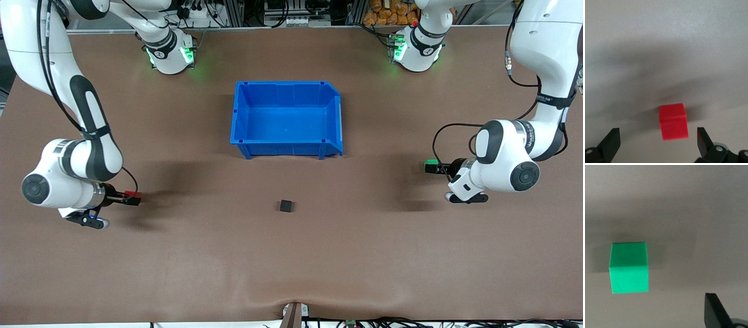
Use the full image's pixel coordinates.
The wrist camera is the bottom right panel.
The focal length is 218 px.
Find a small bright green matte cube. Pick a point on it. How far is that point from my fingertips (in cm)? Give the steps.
Where the fingertips would meet: pixel (641, 306), depth ≈ 16.4 cm
Small bright green matte cube: pixel (629, 268), depth ≈ 17.8 cm
Forward = object depth − fingertip depth = 17.8 − 16.4 = 1.4 cm
Right of the fingertips ≈ -1.1 cm
Down from the fingertips ≈ -2.6 cm
Straight-line distance = √(forward² + right² + down²) = √(1.4² + (-1.1)² + (-2.6)²) = 3.2 cm
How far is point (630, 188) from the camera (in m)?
0.176
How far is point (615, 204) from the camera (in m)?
0.183
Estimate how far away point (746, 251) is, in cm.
22.2
